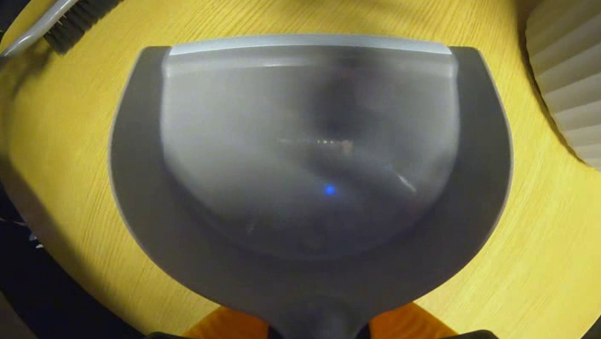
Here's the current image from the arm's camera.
Which has more distance from the camera: the spot at pixel x=328, y=277 or the dustpan at x=314, y=161?
Answer: The dustpan at x=314, y=161 is farther.
Which is farther out, the spot at pixel x=505, y=157 or the spot at pixel x=118, y=84?
Answer: The spot at pixel x=118, y=84 is further.
Who's farther from the camera here, the spot at pixel x=257, y=230 or the spot at pixel x=373, y=271?
Answer: The spot at pixel x=257, y=230 is the more distant one.
does the camera sit more than 0.078 m from the spot at pixel x=246, y=98
Reply YES or NO.
Answer: YES.
Work out how far the spot at pixel x=484, y=38 is from the camera's viewpoint.
Answer: It's 0.159 m away.
In three-dimensional space, how far apart are the dustpan at x=314, y=161 and the spot at pixel x=246, y=98?
Answer: Estimated: 0.058 m.
